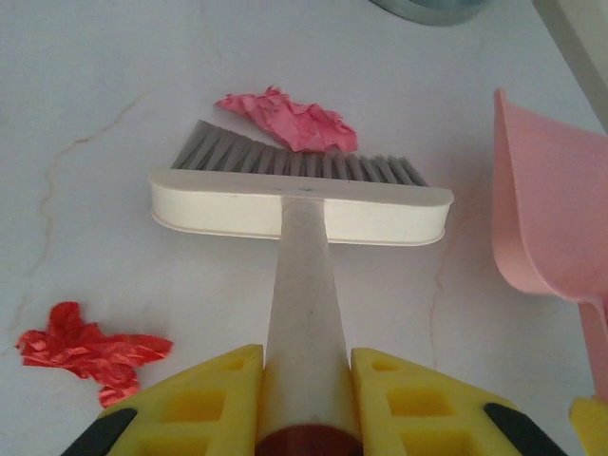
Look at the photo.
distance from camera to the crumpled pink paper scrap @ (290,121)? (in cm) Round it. 25 cm.
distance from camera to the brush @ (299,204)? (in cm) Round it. 17 cm.
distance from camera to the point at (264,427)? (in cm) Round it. 7 cm.
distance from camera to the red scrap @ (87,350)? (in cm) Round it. 18 cm.
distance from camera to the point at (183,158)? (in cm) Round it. 21 cm.
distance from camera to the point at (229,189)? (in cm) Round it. 17 cm.
